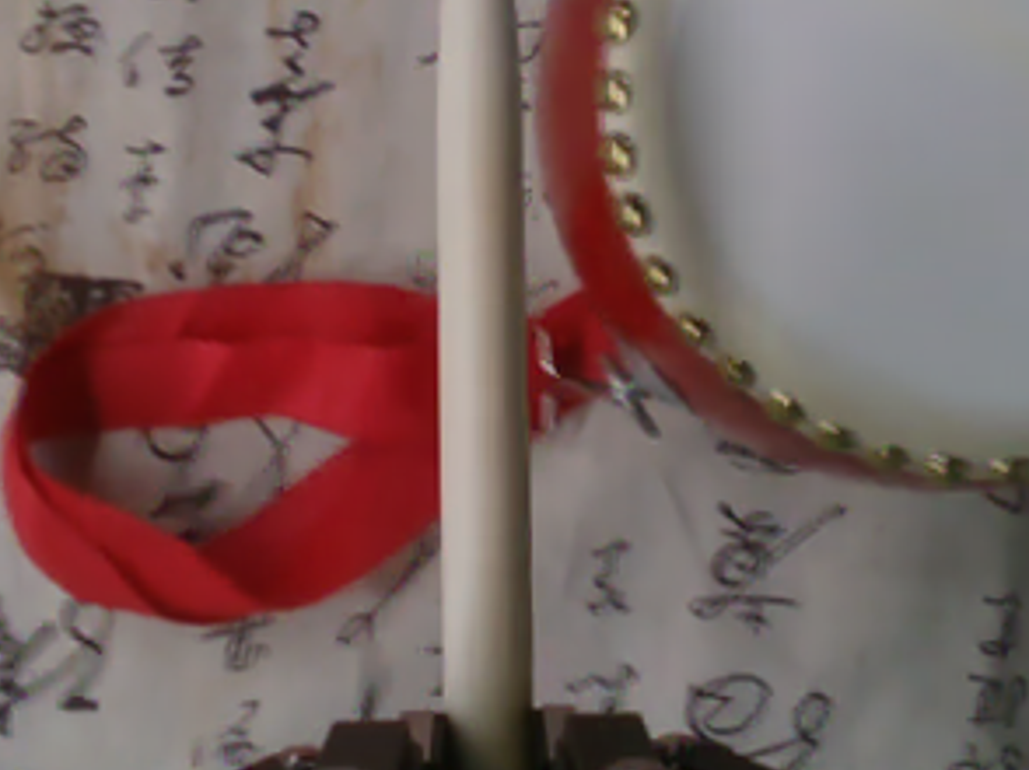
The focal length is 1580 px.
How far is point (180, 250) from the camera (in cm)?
41.7
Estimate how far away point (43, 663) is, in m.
0.422
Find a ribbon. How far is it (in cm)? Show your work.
Position in the image: (313, 355)
Edge pixels: (216, 289), (223, 621)
Size in pixels = √((223 − 216)² + (621 − 289)²) = 332 px
True size ≈ 8.5 cm
Depth = focal length × true size ÷ size in pixels = 1580 × 8.5 ÷ 332 = 40.5 cm
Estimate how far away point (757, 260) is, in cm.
30.8
